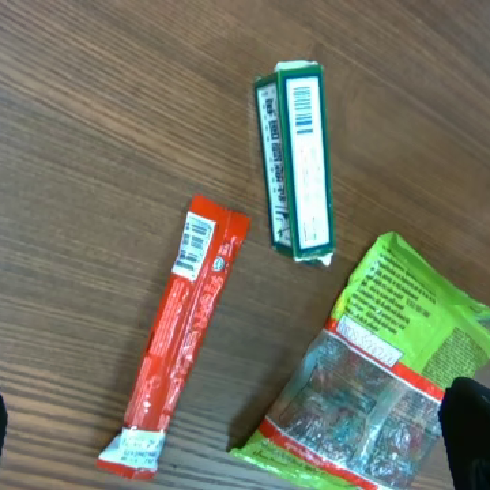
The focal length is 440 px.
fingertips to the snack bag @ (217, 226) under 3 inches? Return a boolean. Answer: False
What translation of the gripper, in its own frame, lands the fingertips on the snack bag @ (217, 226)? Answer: Left by 0.2 inches, down by 0.9 inches and forward by 5.8 inches
